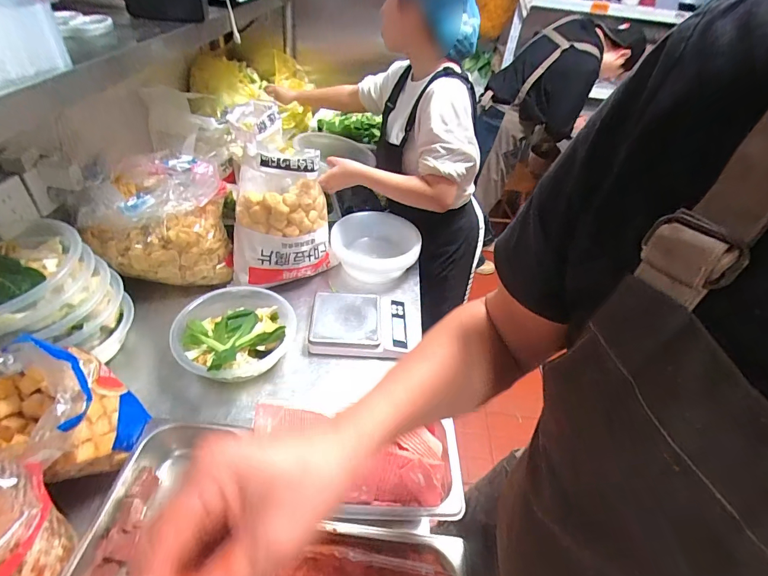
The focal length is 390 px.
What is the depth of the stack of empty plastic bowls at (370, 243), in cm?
101.1
